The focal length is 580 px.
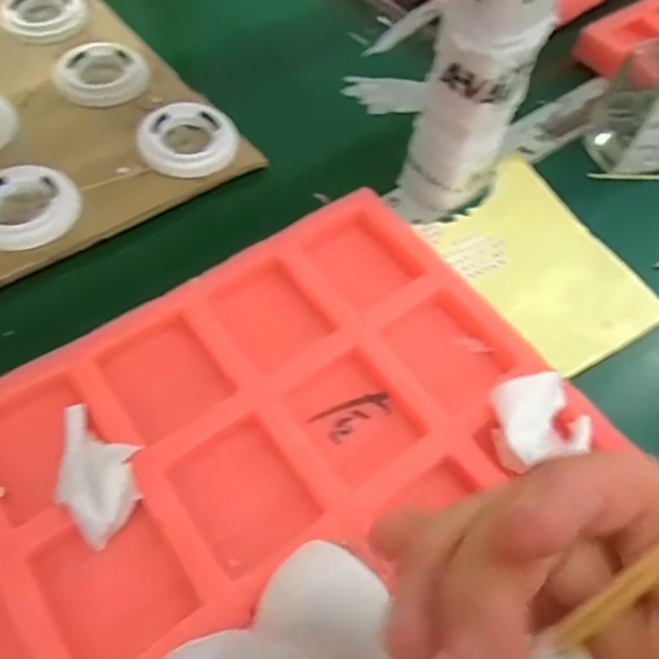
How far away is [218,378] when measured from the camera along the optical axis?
32.2 centimetres

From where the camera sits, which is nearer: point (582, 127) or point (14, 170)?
point (14, 170)

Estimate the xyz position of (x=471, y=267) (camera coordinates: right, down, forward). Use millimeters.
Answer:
(99, -43, 408)

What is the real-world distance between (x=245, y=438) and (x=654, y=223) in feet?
1.319

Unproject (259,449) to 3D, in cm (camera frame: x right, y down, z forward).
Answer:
(-3.7, 6.3, 30.3)

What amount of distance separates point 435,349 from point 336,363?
6.0 cm

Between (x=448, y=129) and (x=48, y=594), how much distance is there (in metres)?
0.339

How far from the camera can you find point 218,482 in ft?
0.961

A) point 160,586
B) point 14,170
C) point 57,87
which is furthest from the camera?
point 57,87

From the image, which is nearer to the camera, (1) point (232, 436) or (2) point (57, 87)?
(1) point (232, 436)

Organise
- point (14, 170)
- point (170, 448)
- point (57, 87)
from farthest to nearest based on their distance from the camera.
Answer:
point (57, 87), point (14, 170), point (170, 448)

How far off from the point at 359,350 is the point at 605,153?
0.288 metres

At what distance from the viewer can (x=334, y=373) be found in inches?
13.07

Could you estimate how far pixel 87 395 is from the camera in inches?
12.26

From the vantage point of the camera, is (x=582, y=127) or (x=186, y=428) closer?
(x=186, y=428)

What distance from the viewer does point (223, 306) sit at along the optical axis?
341mm

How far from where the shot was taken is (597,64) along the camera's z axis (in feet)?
1.743

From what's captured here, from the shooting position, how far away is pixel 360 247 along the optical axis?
0.370m

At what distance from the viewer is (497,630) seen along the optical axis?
4.04 inches

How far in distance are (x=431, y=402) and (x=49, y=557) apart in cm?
20.1

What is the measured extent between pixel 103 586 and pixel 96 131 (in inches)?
13.05

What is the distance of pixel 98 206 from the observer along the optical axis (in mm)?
409

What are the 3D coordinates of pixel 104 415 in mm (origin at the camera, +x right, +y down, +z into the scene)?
(-118, 45, 306)
